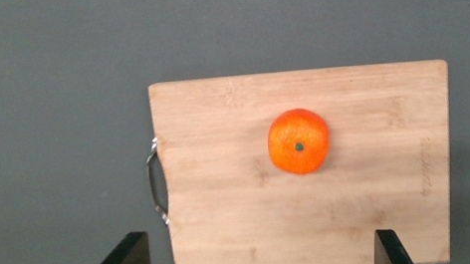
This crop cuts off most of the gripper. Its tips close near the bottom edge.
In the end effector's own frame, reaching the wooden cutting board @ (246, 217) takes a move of 1.5 inches to the left, 3.6 inches down and 11.2 inches forward.
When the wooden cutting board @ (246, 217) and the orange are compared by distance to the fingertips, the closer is the orange.
